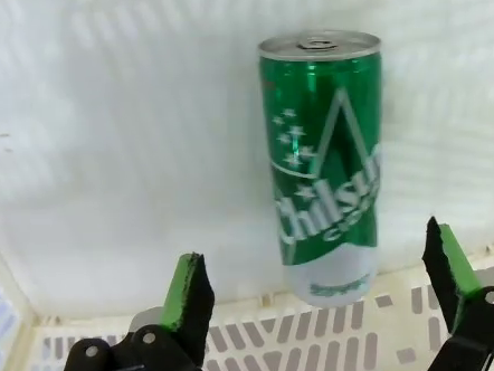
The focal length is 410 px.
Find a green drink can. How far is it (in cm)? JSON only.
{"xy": [324, 163], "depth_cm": 17.0}
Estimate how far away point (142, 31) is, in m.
0.178
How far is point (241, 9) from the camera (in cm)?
18.1
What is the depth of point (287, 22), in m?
0.186
